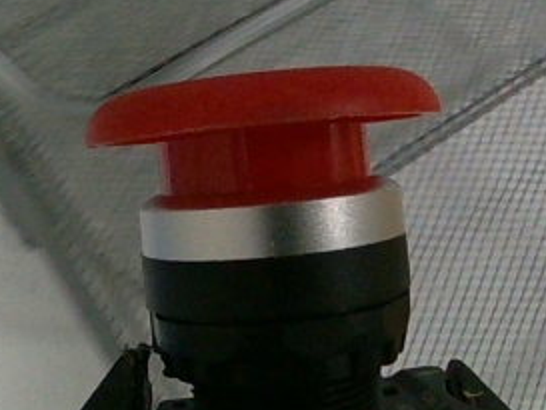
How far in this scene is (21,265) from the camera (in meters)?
0.311

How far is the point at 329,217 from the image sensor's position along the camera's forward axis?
0.080m

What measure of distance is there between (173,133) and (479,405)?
0.045 meters

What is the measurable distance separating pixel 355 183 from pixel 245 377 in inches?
0.91

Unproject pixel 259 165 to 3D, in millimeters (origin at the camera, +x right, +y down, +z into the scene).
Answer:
(-2, -4, 81)

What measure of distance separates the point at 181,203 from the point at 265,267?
12mm

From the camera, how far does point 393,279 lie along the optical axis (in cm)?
8.5

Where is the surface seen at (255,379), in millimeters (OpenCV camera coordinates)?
(-2, 17, 80)

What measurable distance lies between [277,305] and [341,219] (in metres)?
0.011

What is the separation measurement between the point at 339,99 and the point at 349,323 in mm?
22

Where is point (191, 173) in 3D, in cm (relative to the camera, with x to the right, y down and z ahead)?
(-0.9, -0.3, 8.4)

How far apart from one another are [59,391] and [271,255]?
0.771ft

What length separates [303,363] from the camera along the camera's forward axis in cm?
8.0

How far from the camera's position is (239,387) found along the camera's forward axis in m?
0.081

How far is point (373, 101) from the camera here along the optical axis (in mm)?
81

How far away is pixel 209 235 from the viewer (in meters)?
0.081

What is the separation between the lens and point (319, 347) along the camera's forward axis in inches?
3.13

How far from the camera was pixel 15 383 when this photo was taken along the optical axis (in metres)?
0.292
